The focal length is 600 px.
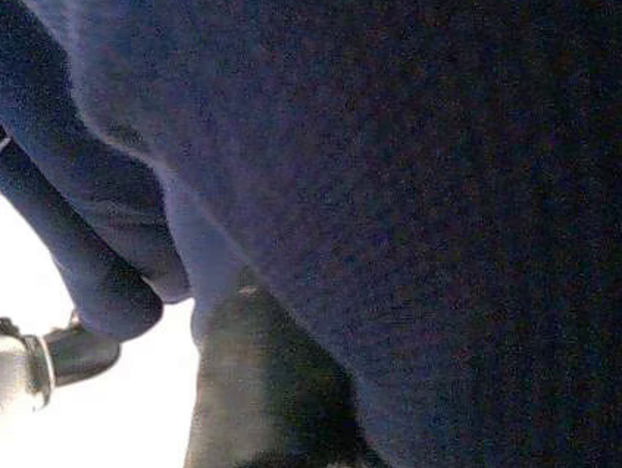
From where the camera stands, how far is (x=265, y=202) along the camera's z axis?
5.4cm

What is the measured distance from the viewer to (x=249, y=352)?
0.203 feet

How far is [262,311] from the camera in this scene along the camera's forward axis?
6.4cm

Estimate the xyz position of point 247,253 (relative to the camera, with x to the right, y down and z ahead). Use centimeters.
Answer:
(-0.6, 0.2, 5.8)

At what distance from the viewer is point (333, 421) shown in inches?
2.35

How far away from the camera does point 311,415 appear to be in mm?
59

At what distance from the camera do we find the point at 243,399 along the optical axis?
0.195ft

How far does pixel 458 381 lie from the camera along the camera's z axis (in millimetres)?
55

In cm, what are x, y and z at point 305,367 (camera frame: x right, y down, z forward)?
(-0.1, 1.3, 6.0)

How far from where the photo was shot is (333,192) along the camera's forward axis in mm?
51

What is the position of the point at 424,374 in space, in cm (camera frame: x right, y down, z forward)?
(1.0, 1.2, 5.4)

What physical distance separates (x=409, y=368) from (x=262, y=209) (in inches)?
0.77

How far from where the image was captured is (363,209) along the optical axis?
5.1 cm
